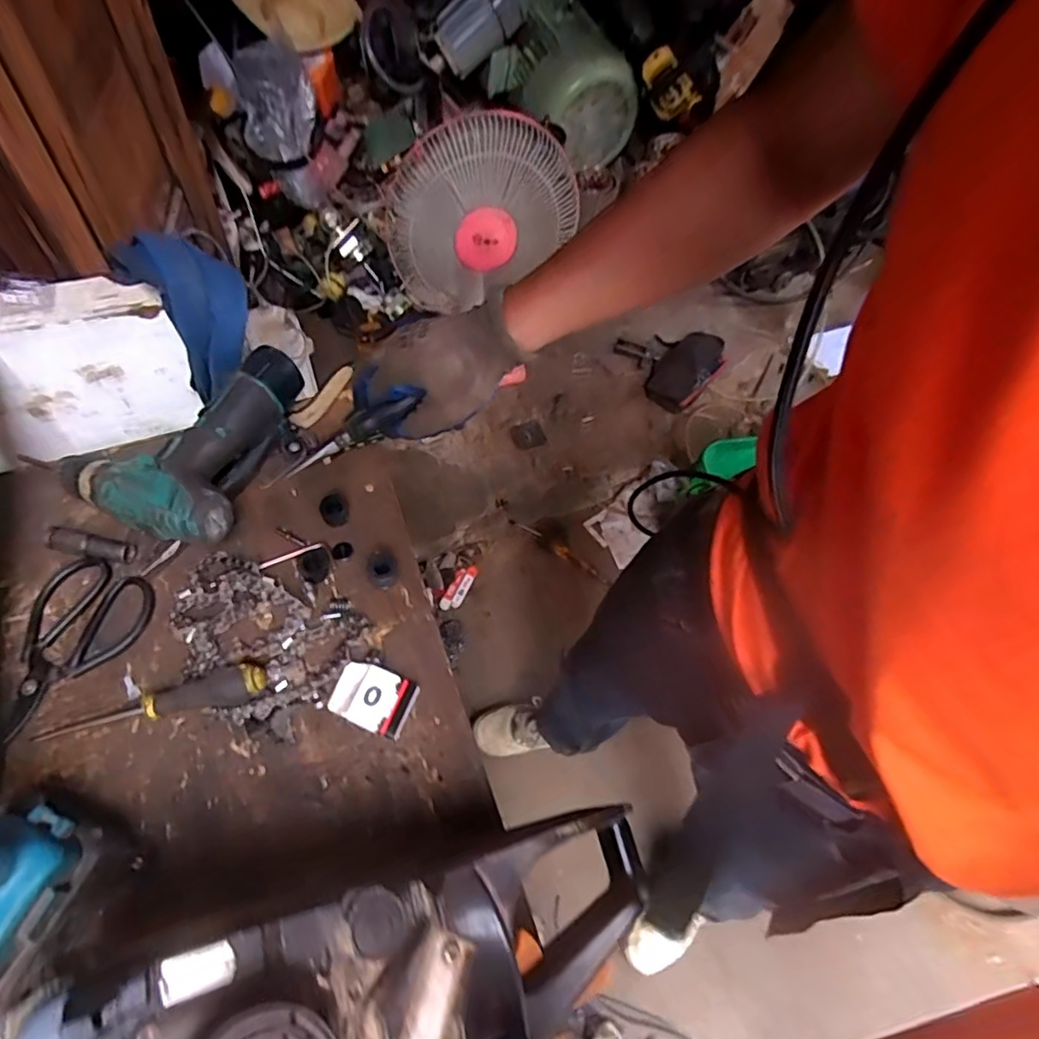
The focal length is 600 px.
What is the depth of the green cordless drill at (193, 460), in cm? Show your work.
Opposite edges: (75, 496), (297, 366)
Physical size ≈ 23.8 cm
Size in pixels = √((297 - 75)² + (496 - 366)²) = 257 px
Depth = focal length · physical size / size in pixels = 600 · 23.8 / 257 = 55.6 cm
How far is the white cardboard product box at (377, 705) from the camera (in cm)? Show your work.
Opposite edges: (337, 680), (408, 716)
Physical size ≈ 6.5 cm
Size in pixels = √((408 - 337)² + (716 - 680)²) = 80 px
Depth = focal length · physical size / size in pixels = 600 · 6.5 / 80 = 48.8 cm
